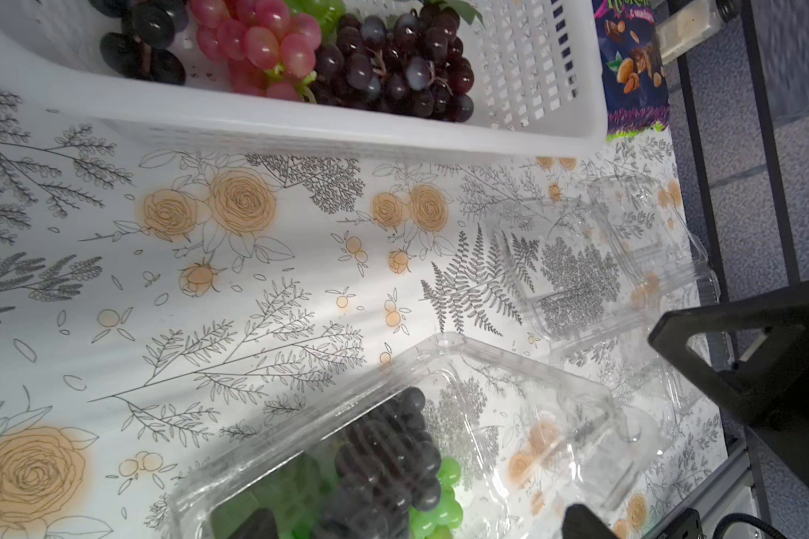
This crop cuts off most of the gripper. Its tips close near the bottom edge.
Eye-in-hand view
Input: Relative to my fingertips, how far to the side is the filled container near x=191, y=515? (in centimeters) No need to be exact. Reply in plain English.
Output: 13 cm left, more or less.
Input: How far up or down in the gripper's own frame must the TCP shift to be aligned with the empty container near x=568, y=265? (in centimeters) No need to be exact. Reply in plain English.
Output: Move the gripper 4 cm down.
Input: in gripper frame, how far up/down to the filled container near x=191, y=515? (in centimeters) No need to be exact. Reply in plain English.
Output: You'd move 10 cm down.
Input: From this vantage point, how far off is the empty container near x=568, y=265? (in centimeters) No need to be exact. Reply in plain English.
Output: About 40 cm from the camera.
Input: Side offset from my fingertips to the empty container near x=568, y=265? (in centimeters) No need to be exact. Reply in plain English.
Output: For the empty container near x=568, y=265: 17 cm right.
